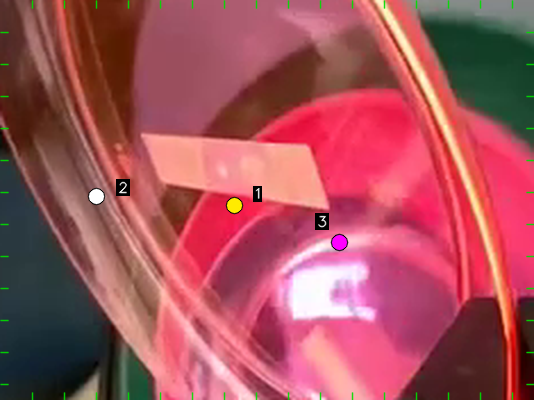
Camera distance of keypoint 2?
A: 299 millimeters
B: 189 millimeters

B

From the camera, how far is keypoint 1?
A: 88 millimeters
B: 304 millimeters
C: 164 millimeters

C

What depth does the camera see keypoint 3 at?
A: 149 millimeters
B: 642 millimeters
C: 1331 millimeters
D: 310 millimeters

A

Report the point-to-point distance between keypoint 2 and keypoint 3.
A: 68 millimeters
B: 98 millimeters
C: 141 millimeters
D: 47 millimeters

A

